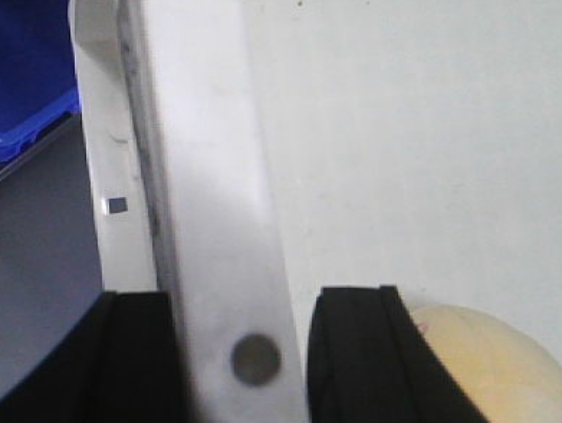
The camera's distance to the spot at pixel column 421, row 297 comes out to 34.2 centimetres.
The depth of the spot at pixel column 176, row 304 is 8.4 centimetres.
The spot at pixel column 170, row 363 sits 8.9 centimetres from the camera.
